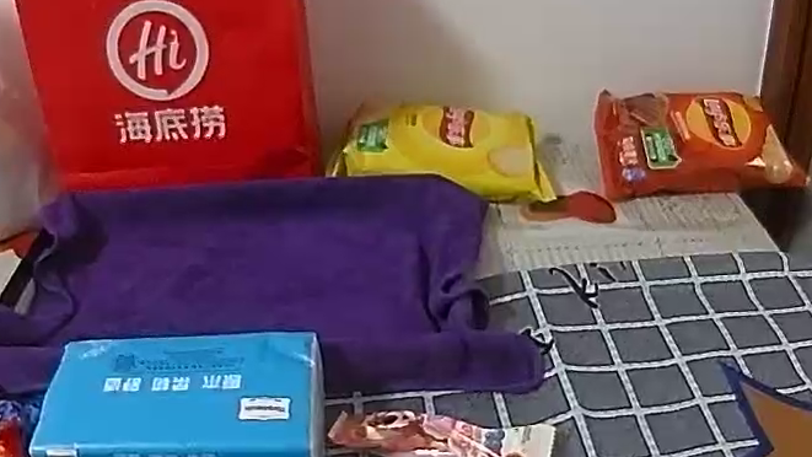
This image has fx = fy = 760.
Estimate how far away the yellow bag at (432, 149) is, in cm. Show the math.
Actual size ~ 16.3 cm
Opposite edges: (344, 141), (538, 160)
Apparent size = sqrt((538 - 344)**2 + (160 - 141)**2) = 195 px
Depth = focal length * actual size / apparent size = 760 * 16.3 / 195 = 63.5 cm
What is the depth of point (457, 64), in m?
0.69
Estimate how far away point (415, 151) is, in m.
0.62
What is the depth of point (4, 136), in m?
0.56
